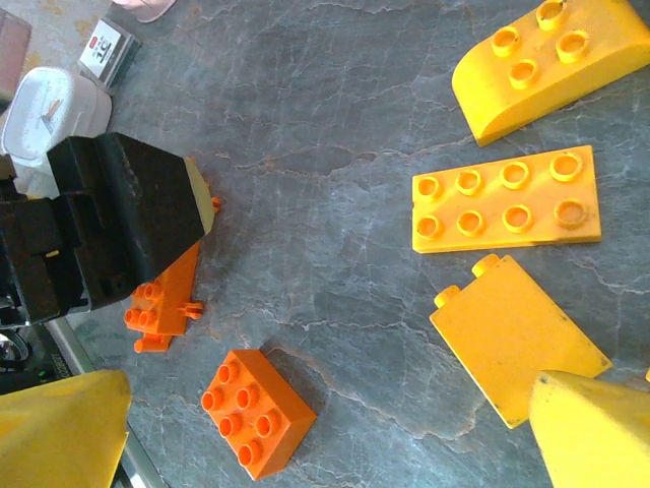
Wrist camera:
Length of the orange block? In m, please. Format: JSON
=> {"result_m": 0.051}
Determine the physical width of the yellow plate. In m, please. Format: JSON
=> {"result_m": 0.032}
For this image, determine the depth of the yellow plate. In m, please. Format: JSON
=> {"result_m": 0.143}
how wide would u say the orange block is
In m, please. Format: JSON
=> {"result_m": 0.035}
